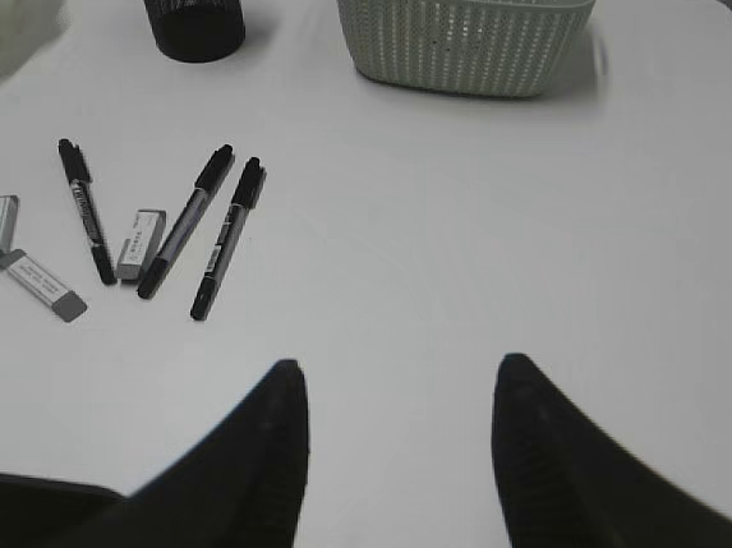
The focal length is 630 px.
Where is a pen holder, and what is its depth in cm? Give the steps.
Pixel: (197, 26)
Edge pixels: (152, 28), (244, 28)
Size in pixels = 244 - 152 = 92 px
Actual size ≈ 7.2 cm
Depth = focal length × actual size / size in pixels = 630 × 7.2 / 92 = 49.3 cm
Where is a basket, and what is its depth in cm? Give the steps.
Pixel: (461, 44)
Edge pixels: (348, 45), (570, 45)
Size in pixels = 570 - 348 = 222 px
Actual size ≈ 17.2 cm
Depth = focal length × actual size / size in pixels = 630 × 17.2 / 222 = 48.8 cm
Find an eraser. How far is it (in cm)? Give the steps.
Pixel: (141, 248)
Edge pixels: (127, 239), (156, 251)
Size in pixels = √((156 - 127)² + (251 - 239)²) = 31 px
Actual size ≈ 1.9 cm
Depth = focal length × actual size / size in pixels = 630 × 1.9 / 31 = 38.6 cm
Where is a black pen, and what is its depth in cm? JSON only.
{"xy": [245, 198], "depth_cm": 42.7}
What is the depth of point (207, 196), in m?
0.43
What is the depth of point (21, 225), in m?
0.41
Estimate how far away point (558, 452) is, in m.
0.09
